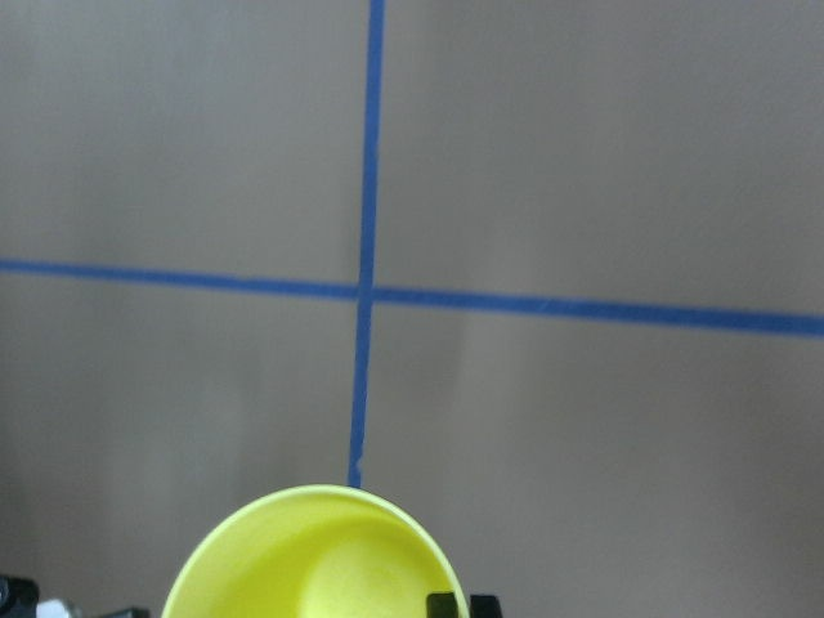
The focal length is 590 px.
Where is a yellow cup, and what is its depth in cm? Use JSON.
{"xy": [313, 550], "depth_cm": 19.4}
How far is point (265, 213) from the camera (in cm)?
40.1
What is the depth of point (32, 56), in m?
0.496
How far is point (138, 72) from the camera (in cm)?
44.7
